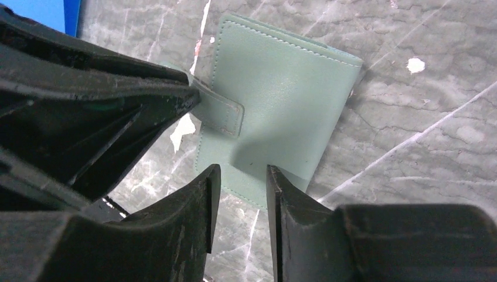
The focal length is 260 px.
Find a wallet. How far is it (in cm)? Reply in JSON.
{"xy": [268, 111], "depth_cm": 13.7}
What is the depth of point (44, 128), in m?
0.096
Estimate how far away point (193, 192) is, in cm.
9.9
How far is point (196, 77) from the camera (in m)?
0.170
